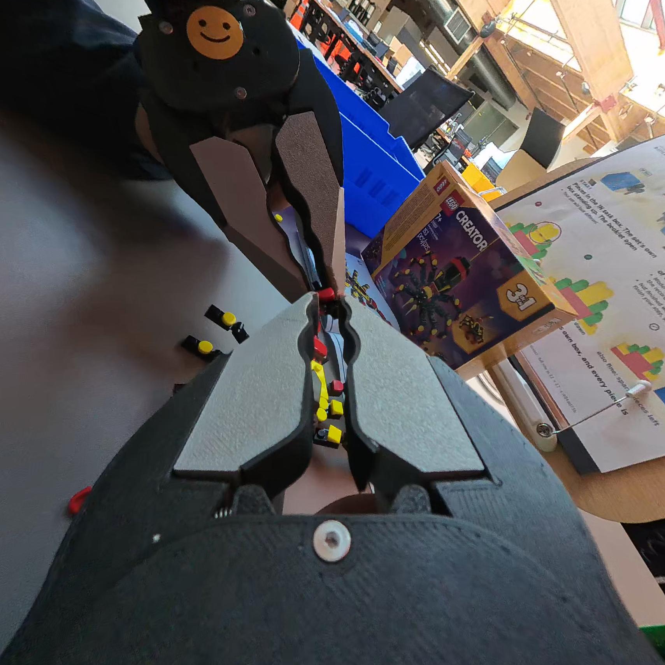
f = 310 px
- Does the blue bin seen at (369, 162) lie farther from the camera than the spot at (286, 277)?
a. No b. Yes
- b. Yes
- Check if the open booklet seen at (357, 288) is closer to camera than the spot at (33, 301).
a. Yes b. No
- b. No
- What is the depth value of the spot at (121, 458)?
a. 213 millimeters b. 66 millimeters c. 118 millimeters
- b. 66 millimeters
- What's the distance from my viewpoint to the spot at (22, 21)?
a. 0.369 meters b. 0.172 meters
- b. 0.172 meters
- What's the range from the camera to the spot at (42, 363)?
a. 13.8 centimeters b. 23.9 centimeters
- a. 13.8 centimeters
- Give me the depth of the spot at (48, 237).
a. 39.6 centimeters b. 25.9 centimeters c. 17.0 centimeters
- c. 17.0 centimeters
